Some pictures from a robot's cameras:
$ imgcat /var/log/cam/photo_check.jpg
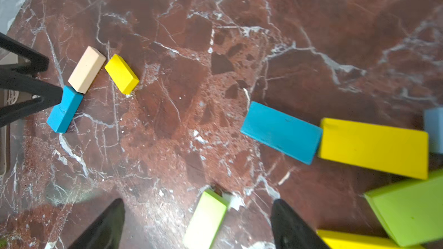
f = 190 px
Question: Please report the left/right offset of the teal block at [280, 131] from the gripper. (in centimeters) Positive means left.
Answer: -7.1

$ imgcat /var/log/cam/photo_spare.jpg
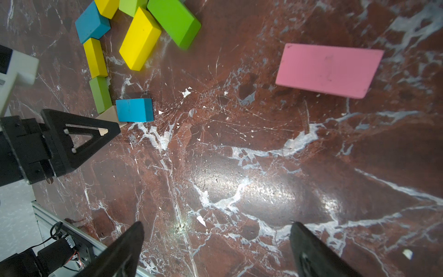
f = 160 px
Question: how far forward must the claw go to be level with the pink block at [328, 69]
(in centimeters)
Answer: 6.0

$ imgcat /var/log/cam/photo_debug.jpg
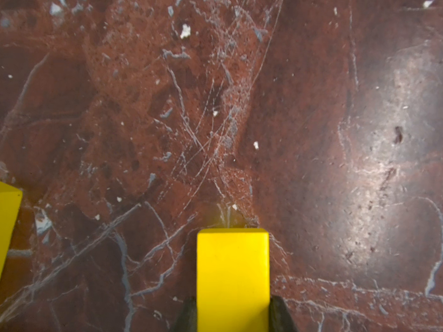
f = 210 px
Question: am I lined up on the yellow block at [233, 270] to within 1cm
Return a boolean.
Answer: False

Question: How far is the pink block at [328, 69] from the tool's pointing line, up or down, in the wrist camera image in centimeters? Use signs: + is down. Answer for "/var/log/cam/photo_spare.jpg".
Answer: -8.0

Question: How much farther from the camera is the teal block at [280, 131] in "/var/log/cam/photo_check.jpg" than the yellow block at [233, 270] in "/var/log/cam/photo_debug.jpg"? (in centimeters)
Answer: 7.6

